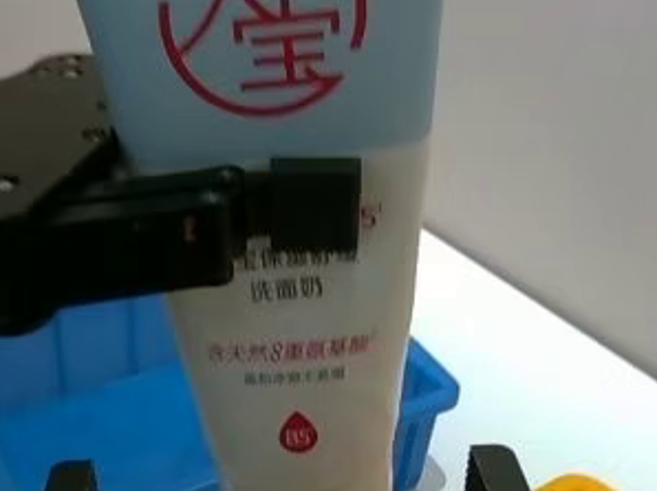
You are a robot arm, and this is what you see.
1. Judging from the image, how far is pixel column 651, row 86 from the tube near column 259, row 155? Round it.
Around 45 cm.
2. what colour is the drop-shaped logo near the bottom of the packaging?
Red
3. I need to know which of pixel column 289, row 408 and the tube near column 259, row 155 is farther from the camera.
Pixel column 289, row 408.
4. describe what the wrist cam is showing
A white and pale blue tube with Chinese text is held up close by black gripper parts, with a blue plastic basket and a white surface behind it.
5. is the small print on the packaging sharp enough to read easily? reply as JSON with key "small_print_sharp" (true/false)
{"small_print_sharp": false}
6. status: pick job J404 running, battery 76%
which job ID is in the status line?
J404
